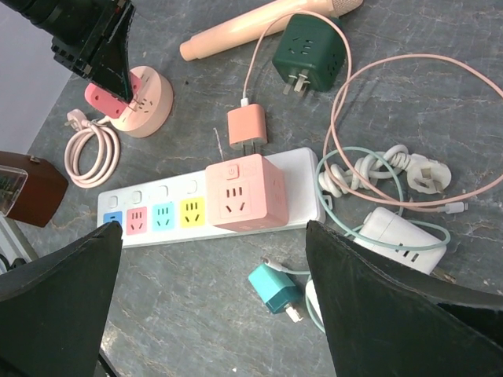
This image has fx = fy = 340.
**Question:** Is the white power strip at x=144, y=213 farther from the gripper's fingertips than 0.1 m, taking the shortest straight path? Format: JSON
**Answer:** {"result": true}

**Question:** To reach the white power strip at x=144, y=213, which way would the green cube at x=307, y=53 need to slide across the image, right or left? Format: JSON
**Answer:** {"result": "left"}

**Question:** which way do i move the gripper sideways to get away from the orange charger at x=246, y=126? Format: JSON
**Answer:** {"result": "left"}

**Question:** If the fingertips moved straight toward the pink cube adapter at x=246, y=191 and could travel 0.065 m, would they fall short of it? Format: JSON
**Answer:** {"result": true}

**Question:** Is the gripper's fingertip position past the orange charger at x=246, y=126 after moving 0.4 m forward? Format: JSON
**Answer:** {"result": true}

**Question:** Relative to the photo, should the orange charger at x=246, y=126 be pushed down or up so it arrives at the pink cube adapter at x=246, y=191? Format: JSON
**Answer:** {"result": "down"}

